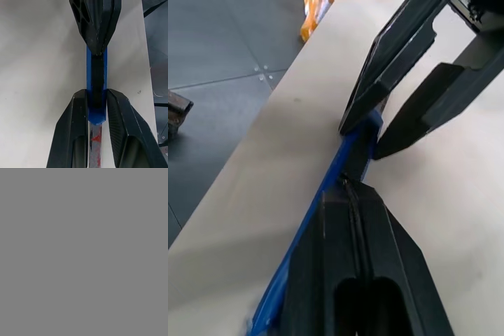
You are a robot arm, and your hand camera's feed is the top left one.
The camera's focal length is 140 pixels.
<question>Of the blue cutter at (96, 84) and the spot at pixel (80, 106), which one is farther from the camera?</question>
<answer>The blue cutter at (96, 84).</answer>
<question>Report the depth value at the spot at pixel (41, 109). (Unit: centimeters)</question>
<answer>Roughly 10.5 cm.</answer>
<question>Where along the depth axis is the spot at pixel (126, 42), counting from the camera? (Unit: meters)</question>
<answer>Roughly 0.105 m.</answer>
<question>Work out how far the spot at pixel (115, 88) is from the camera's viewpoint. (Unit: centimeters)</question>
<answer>Roughly 10.0 cm.</answer>
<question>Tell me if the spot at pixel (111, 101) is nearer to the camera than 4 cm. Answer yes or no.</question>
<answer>No.</answer>
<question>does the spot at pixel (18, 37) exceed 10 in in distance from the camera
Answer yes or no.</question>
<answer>No.</answer>
